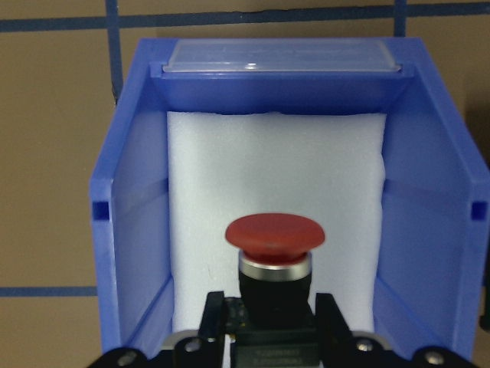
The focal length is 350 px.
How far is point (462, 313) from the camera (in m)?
0.18
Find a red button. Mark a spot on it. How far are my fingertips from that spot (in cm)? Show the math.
Where the fingertips would meet: at (274, 312), depth: about 16.0 cm
Red button: at (271, 238), depth: about 13.4 cm
Forward = object depth - fingertip depth = 13.4 - 16.0 = -2.6 cm
Right of the fingertips: about -0.3 cm
Down from the fingertips: about -3.8 cm
Straight-line distance = sqrt(forward^2 + right^2 + down^2) = sqrt((-2.6)^2 + (-0.3)^2 + (-3.8)^2) = 4.6 cm
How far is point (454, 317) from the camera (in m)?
0.19
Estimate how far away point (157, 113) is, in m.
0.25
